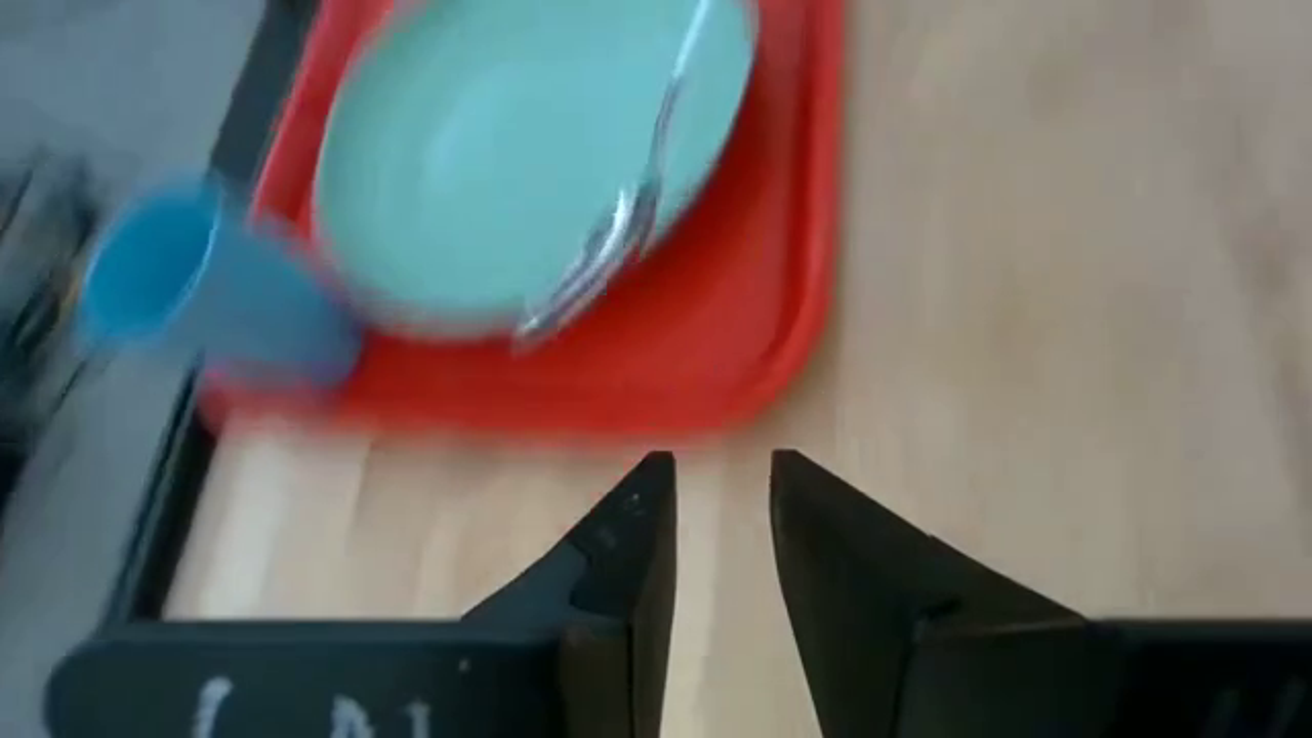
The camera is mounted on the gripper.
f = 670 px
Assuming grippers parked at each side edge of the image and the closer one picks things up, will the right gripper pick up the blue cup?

No.

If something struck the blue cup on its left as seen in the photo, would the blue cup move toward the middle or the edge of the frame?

The middle.

